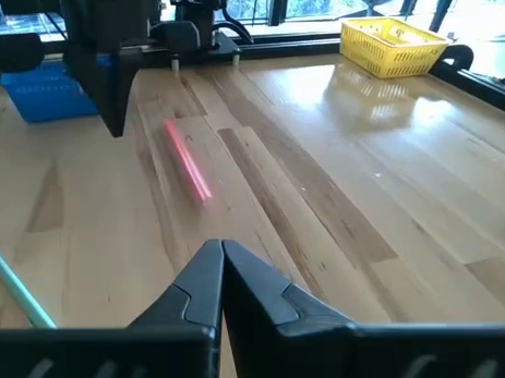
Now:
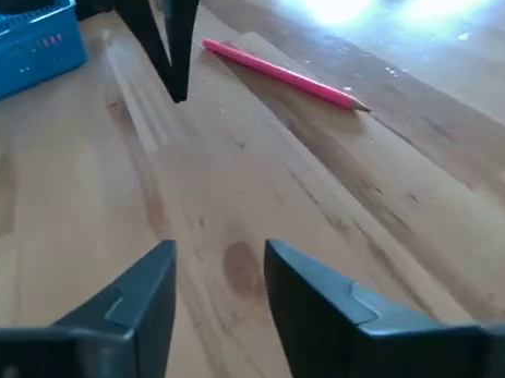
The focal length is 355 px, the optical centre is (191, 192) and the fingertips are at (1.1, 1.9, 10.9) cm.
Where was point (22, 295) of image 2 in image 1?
[71, 274]
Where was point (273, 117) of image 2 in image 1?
[252, 195]
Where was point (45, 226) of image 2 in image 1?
[87, 229]
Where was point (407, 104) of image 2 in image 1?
[335, 209]
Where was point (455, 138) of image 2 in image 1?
[355, 237]
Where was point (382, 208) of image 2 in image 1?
[305, 269]
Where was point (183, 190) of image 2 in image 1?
[188, 229]
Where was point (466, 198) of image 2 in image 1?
[352, 275]
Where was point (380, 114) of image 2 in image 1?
[318, 211]
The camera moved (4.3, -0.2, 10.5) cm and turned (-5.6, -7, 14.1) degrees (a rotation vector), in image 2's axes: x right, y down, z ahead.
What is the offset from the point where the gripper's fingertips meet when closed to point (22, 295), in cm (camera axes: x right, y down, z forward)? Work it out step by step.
In image 1: (71, 274)
Lens distortion: small
Corrected for the turn = (71, 274) rotated by (5.6, 7, -14.1) degrees = (137, 257)
Disparity in x = 137 − 22 = 115 px
Pixels from centre = 137 − 191 = -54 px
Depth = (focal length × move right − pixels from centre × move ahead) / disparity = (355 × 4.3 − (-54) × 10.5) / 115 = (1526.5 − (-567)) / 115 = 2093.5 / 115 = 18.2 cm
Right of the camera = (x − centre x) × depth / focal length = (22 − 191) × 18.2 / 355 = -8.7 cm
Down from the camera = (y − centre y) × depth / focal length = (295 − 192) × 18.2 / 355 = 5.3 cm
Offset = (right, down, depth) − fingertips = (-8.7, 5.3, 18.2) − (1.1, 1.9, 10.9) = (-9.8, 3.4, 7.3) cm
Between the fingers? no
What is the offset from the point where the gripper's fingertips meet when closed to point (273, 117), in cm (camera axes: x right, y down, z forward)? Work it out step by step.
In image 1: (252, 195)
Lens distortion: small
Corrected for the turn = (252, 195) rotated by (5.6, 7, -14.1) degrees = (292, 139)
Disparity in y = 139 − 117 = 22 px
Pixels from centre = 139 − 192 = -53 px
Depth = (focal length × move down − pixels from centre × move ahead) / disparity = (355 × (-0.2) − (-53) × 10.5) / 22 = (-71 − (-556.5)) / 22 = 485.5 / 22 = 22.1 cm
Right of the camera = (x − centre x) × depth / focal length = (273 − 191) × 22.1 / 355 = 5.1 cm
Down from the camera = (y − centre y) × depth / focal length = (117 − 192) × 22.1 / 355 = -4.7 cm
Offset = (right, down, depth) − fingertips = (5.1, -4.7, 22.1) − (1.1, 1.9, 10.9) = (4.0, -6.6, 11.2) cm
Between the fingers? no
